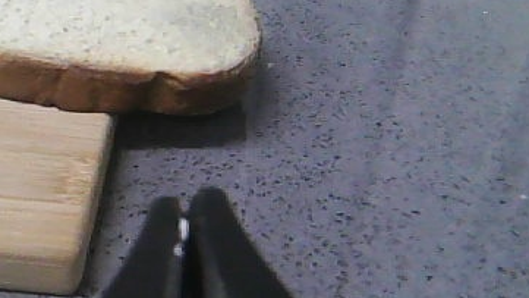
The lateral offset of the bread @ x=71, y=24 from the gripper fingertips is 47 mm left.
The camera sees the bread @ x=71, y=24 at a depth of 280 mm.
